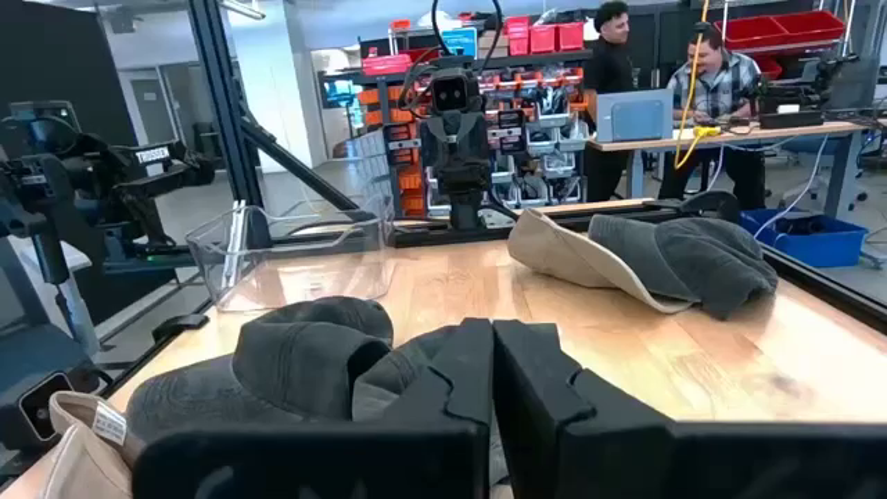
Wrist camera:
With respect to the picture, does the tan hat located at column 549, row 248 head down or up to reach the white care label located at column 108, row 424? Down.
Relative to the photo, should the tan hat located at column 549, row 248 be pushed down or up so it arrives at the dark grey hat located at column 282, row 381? Down.
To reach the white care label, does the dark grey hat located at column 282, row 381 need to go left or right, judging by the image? Left.
